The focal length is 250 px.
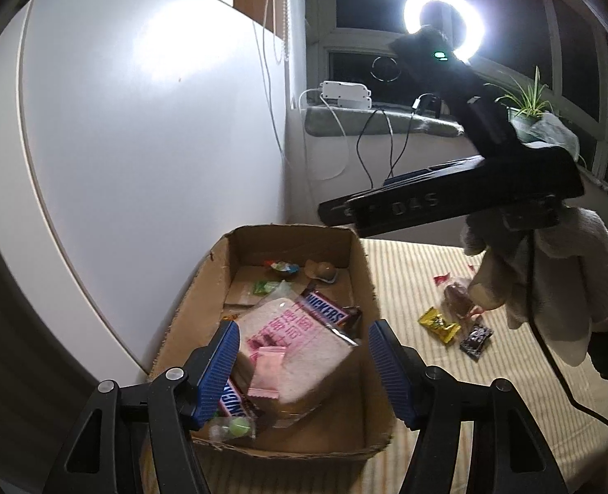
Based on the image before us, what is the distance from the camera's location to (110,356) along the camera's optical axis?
13.1 cm

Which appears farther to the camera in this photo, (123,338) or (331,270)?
(331,270)

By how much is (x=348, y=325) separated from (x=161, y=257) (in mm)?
191

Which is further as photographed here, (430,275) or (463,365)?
(430,275)

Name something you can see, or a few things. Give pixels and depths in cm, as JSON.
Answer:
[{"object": "bread pack", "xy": [309, 355], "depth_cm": 19.1}, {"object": "cardboard box", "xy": [367, 281], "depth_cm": 24.2}]

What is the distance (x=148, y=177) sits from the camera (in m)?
0.180

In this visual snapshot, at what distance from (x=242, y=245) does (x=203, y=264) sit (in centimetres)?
8.4

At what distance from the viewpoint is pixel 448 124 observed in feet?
1.743

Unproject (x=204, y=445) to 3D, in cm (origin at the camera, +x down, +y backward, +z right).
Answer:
(11.5, -10.6, -5.9)

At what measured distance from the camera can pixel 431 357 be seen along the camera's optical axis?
0.220m

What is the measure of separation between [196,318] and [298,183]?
545mm

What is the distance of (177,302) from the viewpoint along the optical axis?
235 mm

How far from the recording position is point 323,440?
0.156 m

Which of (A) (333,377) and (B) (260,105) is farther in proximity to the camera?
(B) (260,105)

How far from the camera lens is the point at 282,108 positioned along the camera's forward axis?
0.559 metres

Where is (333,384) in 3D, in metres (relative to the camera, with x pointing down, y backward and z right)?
(0.112, -0.183, 0.024)

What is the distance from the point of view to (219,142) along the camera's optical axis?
0.979 ft

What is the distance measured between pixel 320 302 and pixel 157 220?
0.179m
